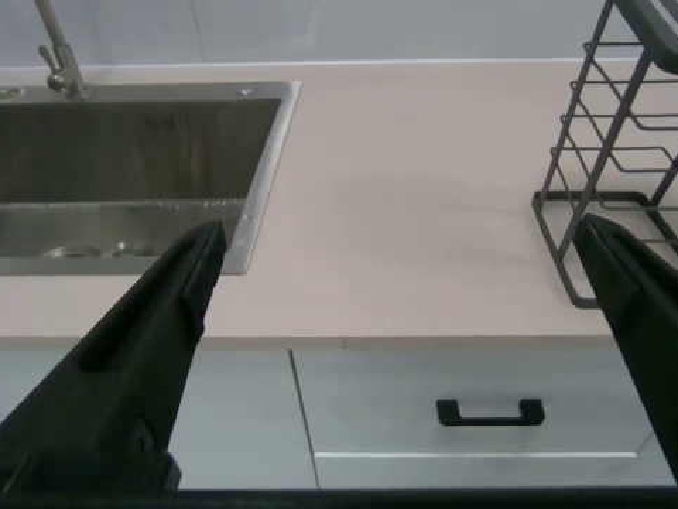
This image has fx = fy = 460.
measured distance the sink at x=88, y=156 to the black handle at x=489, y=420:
672 millimetres
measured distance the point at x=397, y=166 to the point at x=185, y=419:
338 millimetres
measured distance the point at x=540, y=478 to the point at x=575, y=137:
412 millimetres
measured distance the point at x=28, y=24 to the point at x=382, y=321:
778 millimetres
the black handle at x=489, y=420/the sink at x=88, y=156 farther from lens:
The sink
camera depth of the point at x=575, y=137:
557 millimetres
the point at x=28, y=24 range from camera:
762 millimetres
